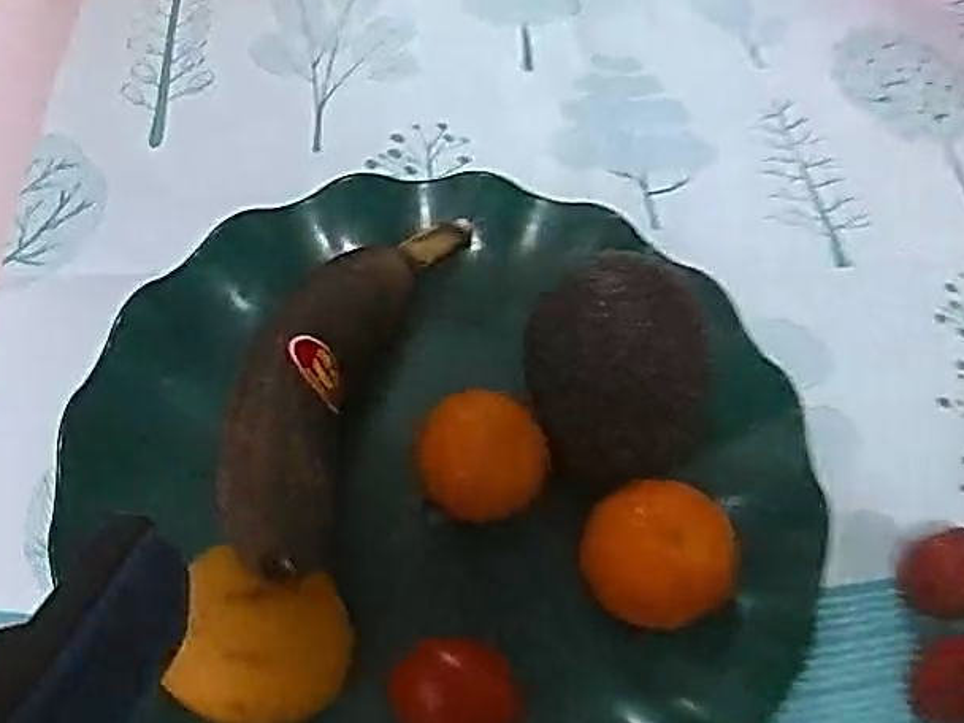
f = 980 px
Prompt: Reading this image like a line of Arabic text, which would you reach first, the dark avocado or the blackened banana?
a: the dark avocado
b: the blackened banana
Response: a: the dark avocado

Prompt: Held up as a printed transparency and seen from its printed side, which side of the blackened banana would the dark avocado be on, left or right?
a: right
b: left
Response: a: right

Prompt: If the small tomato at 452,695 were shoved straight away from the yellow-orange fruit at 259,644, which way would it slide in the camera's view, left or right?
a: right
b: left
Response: a: right

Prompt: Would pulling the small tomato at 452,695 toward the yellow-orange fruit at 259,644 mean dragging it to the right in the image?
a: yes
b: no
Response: b: no

